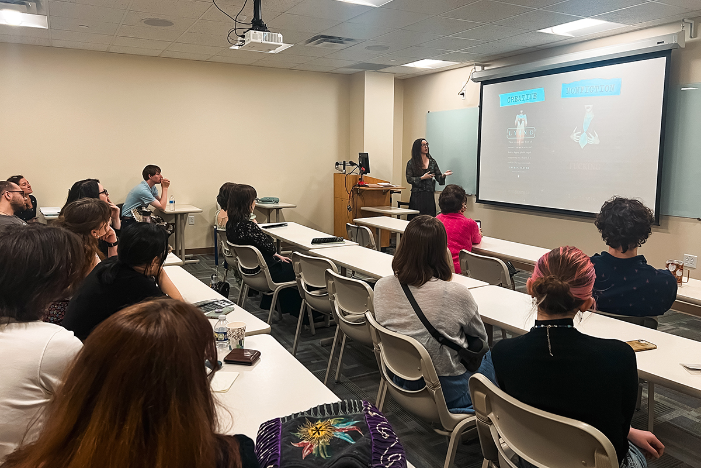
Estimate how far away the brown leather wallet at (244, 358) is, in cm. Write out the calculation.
Opposite edges: (227, 355), (258, 358)
Physical span ≈ 12.5 cm
Span in pixels = sqrt((258 - 227)^2 + (358 - 355)^2) = 31 px
Focal length ≈ 490 px
Depth = focal length * physical span / span in pixels = 490 * 12.5 / 31 = 197.6 cm
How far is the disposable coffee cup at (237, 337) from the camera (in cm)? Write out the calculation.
Opposite edges: (236, 321), (236, 348)
Physical span ≈ 11.5 cm
Span in pixels = 348 - 321 = 27 px
Depth = focal length * physical span / span in pixels = 490 * 11.5 / 27 = 208.7 cm
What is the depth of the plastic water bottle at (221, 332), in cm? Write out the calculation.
Opposite edges: (219, 315), (223, 349)
Physical span ≈ 14.8 cm
Span in pixels = sqrt((223 - 219)^2 + (349 - 315)^2) = 34 px
Depth = focal length * physical span / span in pixels = 490 * 14.8 / 34 = 213.3 cm
